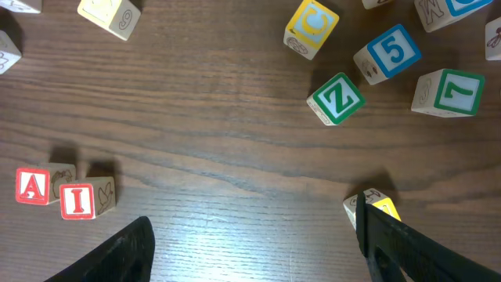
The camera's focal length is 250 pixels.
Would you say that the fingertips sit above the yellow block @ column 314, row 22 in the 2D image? no
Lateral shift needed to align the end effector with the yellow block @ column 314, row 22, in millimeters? 48 right
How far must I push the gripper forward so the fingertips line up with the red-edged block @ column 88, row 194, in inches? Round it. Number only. 4
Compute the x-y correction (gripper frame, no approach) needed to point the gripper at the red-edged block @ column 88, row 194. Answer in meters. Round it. 0.13 left, 0.06 down
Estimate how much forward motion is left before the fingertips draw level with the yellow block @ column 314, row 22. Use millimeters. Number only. 135
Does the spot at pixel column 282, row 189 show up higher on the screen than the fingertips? yes
